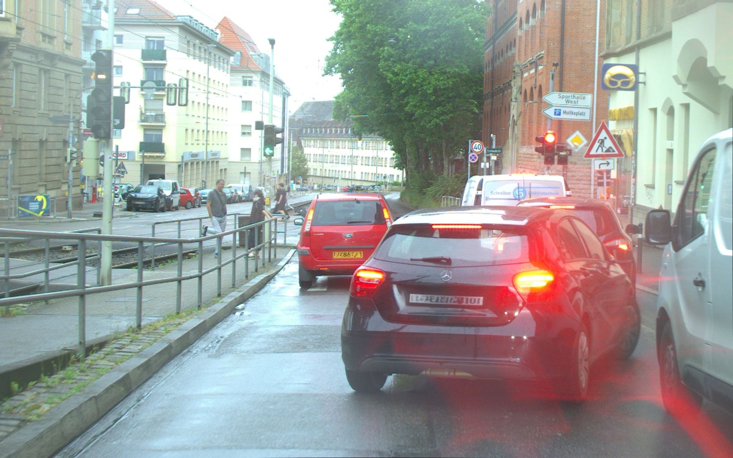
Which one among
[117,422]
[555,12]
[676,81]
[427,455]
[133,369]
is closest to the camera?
[427,455]

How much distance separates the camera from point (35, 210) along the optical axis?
2136 inches

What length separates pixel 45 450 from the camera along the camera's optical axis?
707 cm

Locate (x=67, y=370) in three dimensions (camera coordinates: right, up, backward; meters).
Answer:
(-2.09, -1.03, -9.24)

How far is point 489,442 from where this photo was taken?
817 cm

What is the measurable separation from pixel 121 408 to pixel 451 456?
2.31m

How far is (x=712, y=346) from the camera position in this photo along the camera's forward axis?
775 centimetres

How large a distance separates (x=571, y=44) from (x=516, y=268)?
51.7 meters

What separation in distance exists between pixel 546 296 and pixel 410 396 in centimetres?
124

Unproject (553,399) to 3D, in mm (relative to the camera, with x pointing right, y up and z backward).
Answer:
(1303, -1192, -8989)

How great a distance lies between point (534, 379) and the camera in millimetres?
8885

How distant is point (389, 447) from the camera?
25.9ft

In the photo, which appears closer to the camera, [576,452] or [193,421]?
[576,452]

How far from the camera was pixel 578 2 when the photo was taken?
5921cm

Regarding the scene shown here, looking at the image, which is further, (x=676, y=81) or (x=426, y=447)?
(x=676, y=81)

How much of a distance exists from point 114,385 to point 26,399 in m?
1.02

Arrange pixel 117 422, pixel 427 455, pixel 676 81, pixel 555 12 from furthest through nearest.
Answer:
pixel 555 12 > pixel 676 81 > pixel 117 422 > pixel 427 455

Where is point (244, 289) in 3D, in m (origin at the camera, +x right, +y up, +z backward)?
(-1.81, -0.98, -19.83)

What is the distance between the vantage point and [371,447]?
307 inches

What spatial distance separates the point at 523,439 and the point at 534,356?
61cm

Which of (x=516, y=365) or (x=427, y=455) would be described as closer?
(x=427, y=455)

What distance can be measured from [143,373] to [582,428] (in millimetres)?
3372

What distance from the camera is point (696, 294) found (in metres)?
8.45
